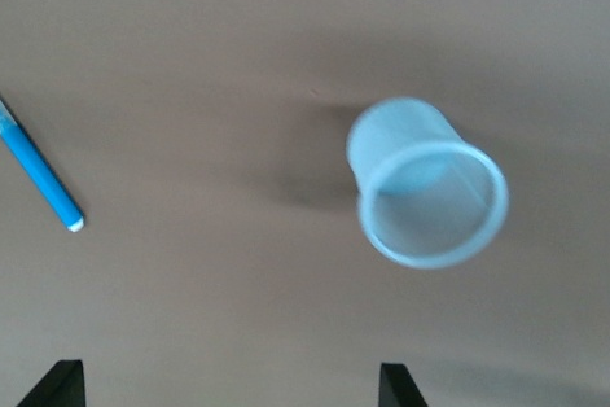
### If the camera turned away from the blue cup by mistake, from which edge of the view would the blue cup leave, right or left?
Right

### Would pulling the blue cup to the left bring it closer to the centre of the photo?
Yes

